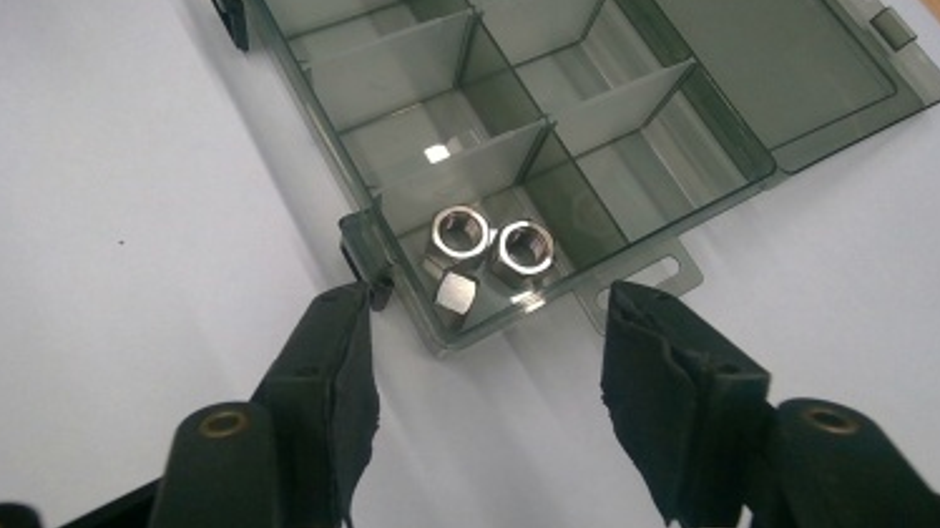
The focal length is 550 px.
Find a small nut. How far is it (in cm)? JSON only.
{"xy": [521, 260], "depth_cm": 20.0}
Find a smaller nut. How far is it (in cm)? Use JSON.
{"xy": [456, 295], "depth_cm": 17.4}
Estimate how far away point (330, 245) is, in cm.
19.7
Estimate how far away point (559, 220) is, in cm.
19.7
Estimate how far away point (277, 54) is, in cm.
17.8
